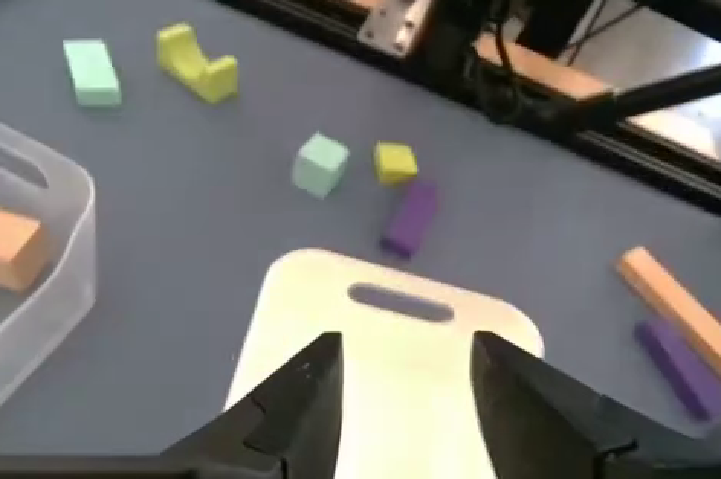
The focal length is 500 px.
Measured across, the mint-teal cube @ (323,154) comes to 3.5 centimetres.
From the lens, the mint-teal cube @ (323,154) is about 35.3 centimetres away.
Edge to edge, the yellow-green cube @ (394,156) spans 3.3 centimetres.
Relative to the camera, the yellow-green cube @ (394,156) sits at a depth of 39.6 centimetres.
